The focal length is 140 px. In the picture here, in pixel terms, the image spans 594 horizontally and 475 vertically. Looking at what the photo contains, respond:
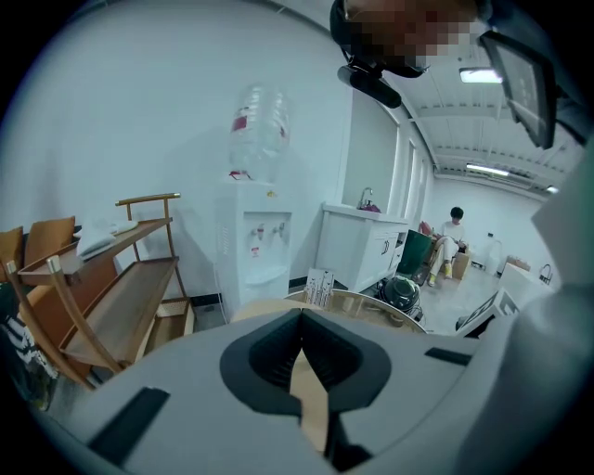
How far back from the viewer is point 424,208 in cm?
304.8

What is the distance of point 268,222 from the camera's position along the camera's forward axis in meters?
0.58

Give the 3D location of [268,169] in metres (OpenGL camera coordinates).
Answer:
(-0.128, 0.302, -0.576)

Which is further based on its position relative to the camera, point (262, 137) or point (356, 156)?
point (356, 156)

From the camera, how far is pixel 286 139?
22.27 inches

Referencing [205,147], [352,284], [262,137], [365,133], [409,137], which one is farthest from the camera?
[409,137]

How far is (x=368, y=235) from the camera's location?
881mm

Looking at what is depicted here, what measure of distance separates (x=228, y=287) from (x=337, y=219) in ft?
2.98

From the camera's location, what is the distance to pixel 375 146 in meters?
1.53

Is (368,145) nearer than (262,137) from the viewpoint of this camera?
No

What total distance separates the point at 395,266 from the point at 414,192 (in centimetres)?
241.7

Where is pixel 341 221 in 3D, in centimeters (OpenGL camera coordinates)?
(34.2, 13.1, -108.1)

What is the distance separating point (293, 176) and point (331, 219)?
0.47m

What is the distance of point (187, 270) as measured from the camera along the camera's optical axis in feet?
2.60

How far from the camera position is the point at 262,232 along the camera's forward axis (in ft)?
1.77

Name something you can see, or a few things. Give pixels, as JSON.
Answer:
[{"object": "water dispenser", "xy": [254, 250]}]

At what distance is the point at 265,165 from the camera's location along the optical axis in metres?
0.56

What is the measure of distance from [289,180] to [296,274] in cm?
81.0
